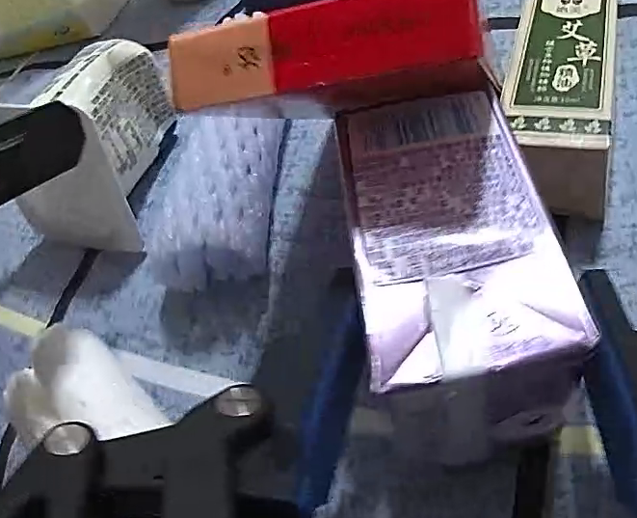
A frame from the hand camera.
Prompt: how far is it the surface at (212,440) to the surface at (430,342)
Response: Around 4cm.

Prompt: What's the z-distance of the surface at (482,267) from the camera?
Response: Around 10cm.

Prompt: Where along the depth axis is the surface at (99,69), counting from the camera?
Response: Around 19cm.

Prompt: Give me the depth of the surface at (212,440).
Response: Around 8cm.

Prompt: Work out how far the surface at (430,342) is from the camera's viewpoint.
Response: Around 9cm.

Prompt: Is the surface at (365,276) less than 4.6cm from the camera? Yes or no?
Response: No.

